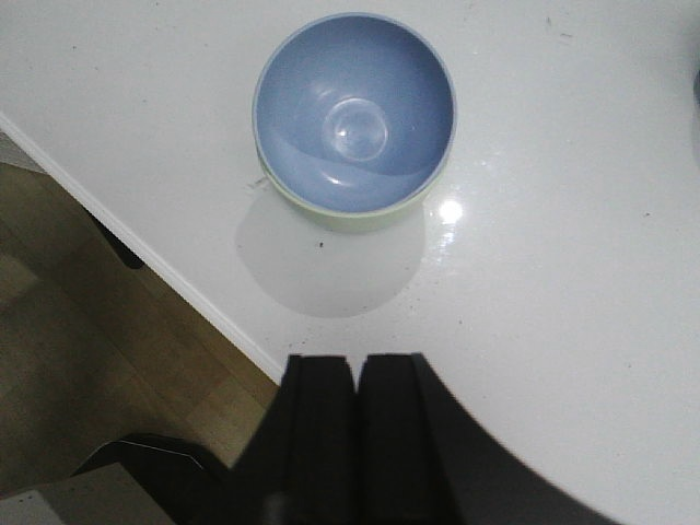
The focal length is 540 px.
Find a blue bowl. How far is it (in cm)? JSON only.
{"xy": [353, 104], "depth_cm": 40.6}
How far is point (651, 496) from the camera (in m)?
0.316
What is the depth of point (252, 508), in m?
0.073
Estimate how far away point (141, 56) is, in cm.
48.0
